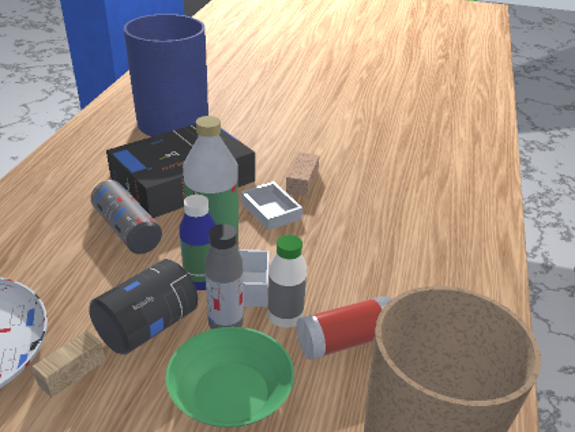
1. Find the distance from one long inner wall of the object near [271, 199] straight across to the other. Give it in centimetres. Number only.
5.2
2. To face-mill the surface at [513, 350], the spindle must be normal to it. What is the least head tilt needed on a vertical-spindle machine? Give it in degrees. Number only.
88
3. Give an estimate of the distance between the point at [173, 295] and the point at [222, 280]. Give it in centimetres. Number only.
6.5
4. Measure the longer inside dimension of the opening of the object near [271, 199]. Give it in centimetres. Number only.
7.6
